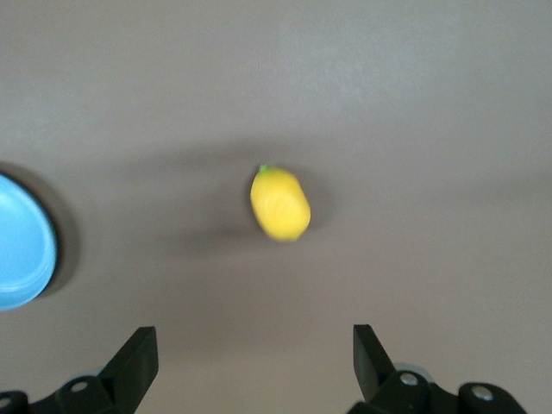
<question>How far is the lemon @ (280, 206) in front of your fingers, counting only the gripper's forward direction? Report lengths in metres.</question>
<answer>0.207 m</answer>
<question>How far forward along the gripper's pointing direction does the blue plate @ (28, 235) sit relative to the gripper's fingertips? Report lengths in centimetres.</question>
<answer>26.7 cm</answer>
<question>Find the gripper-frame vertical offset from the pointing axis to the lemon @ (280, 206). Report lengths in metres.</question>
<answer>up 0.038 m</answer>
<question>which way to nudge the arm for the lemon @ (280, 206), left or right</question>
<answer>right</answer>
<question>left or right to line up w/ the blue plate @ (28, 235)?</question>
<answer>left</answer>
